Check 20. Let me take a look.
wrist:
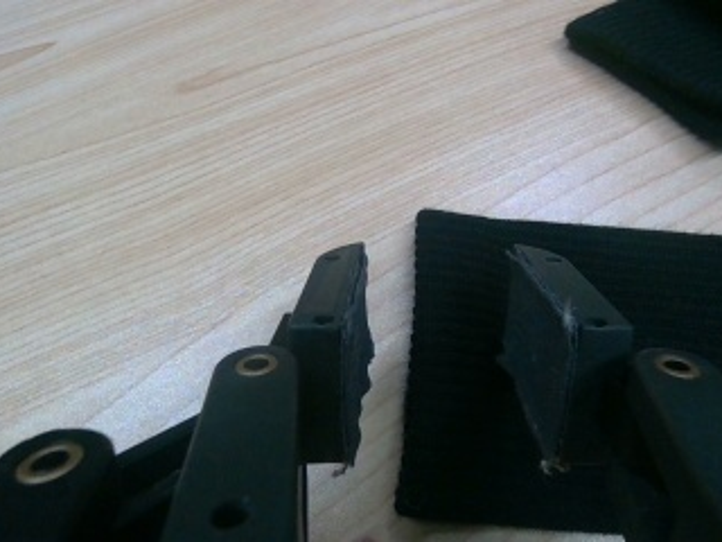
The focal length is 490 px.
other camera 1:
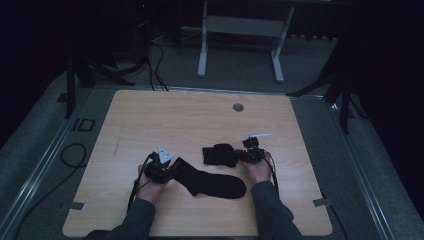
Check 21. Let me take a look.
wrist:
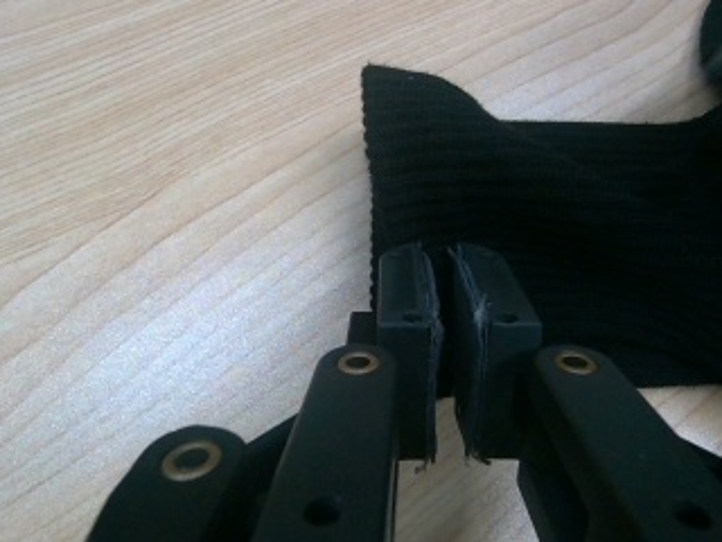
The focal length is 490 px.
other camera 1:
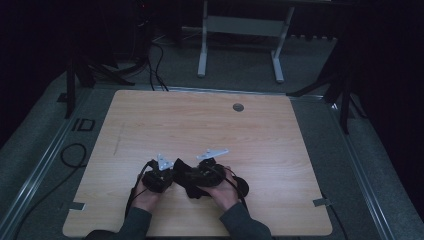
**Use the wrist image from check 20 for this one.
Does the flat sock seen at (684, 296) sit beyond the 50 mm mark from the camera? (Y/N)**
Y

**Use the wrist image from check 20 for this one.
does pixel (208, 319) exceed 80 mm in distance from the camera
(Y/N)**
Y

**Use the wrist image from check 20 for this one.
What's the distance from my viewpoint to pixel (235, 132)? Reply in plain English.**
The camera is 165 mm from pixel (235, 132).

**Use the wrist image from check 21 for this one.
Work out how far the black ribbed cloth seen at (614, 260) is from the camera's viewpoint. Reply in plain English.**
Somewhere near 104 mm.

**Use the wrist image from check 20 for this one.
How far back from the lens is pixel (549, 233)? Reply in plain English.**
About 121 mm.

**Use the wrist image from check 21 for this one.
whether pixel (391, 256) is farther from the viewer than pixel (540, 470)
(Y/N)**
Y

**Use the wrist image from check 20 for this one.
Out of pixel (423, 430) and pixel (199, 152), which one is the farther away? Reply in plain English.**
That's pixel (199, 152).

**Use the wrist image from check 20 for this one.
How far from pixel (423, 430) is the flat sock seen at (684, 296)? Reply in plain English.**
About 65 mm.

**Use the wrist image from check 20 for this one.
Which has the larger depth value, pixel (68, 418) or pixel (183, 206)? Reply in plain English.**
Pixel (183, 206) is more distant.

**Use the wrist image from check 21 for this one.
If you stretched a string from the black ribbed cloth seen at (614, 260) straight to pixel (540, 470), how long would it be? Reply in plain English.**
Around 57 mm.

